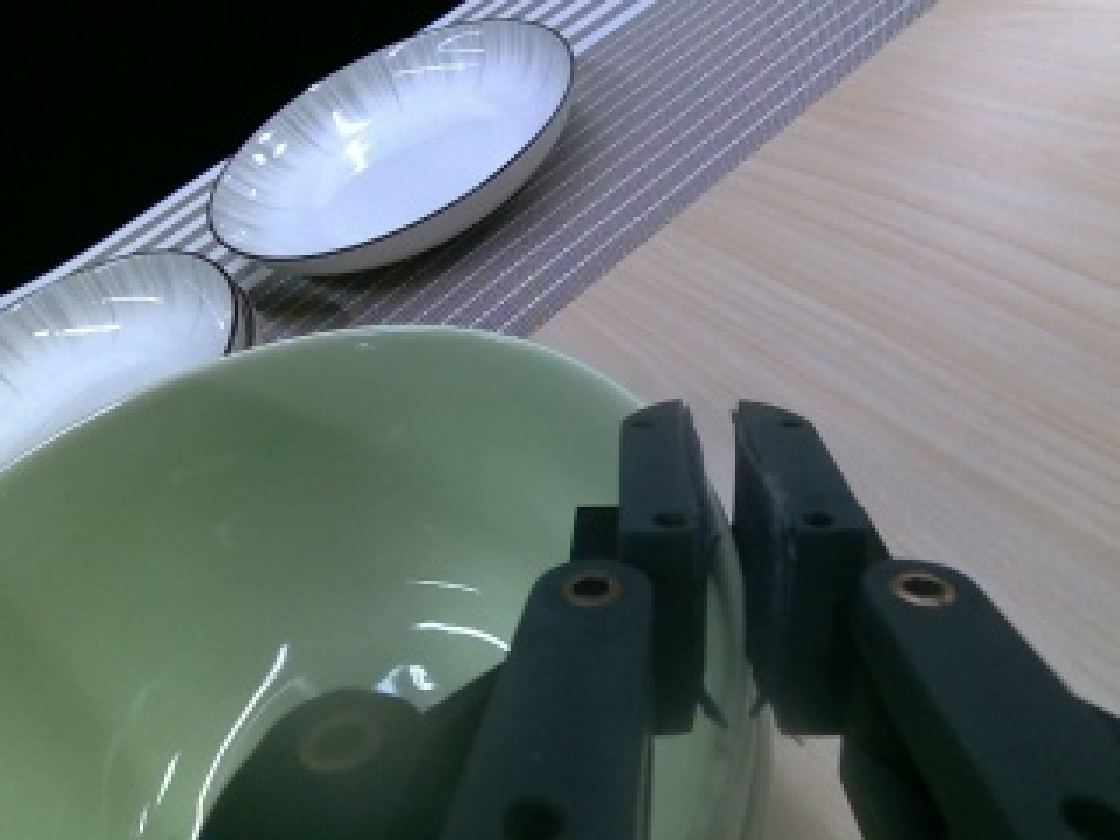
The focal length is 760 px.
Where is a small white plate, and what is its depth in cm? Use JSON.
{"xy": [400, 148], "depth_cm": 40.2}
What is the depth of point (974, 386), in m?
0.214
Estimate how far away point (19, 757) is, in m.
0.146
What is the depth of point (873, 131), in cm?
29.8
